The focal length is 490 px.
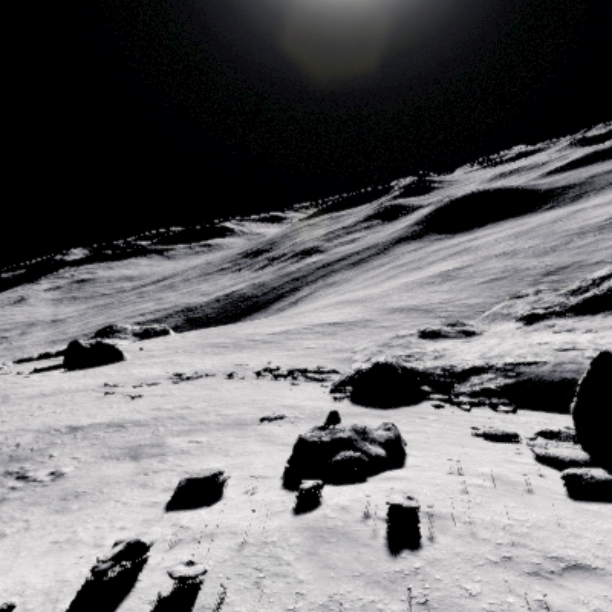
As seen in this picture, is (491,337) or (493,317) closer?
(491,337)

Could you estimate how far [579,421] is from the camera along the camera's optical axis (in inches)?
461

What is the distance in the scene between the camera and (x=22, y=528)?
1198 cm

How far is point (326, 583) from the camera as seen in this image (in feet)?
22.1

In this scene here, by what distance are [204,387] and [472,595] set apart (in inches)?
987

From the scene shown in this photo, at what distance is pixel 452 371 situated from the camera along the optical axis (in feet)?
85.2

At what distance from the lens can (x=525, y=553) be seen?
282 inches

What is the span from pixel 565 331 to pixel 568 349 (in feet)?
26.2

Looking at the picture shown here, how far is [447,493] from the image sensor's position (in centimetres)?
930

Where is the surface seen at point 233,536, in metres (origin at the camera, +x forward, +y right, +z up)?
(8.38, -1.25, -3.98)

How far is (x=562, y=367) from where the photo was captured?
23.0m

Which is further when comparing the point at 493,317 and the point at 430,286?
the point at 430,286

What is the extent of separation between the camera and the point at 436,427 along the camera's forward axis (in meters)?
16.8

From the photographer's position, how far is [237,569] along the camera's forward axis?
24.0ft

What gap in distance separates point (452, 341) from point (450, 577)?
103ft

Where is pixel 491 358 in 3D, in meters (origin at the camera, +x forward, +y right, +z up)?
(27.06, 10.23, -2.99)

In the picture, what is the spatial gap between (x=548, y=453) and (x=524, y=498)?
2.78 m

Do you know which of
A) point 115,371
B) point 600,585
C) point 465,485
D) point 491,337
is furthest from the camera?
point 115,371

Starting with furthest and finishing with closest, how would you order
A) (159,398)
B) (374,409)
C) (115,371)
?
(115,371), (159,398), (374,409)

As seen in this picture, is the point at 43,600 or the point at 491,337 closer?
the point at 43,600

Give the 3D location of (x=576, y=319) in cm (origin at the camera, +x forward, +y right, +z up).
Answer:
(3512, 1926, -104)

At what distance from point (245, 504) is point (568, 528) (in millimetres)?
5842

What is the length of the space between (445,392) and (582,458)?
545 inches
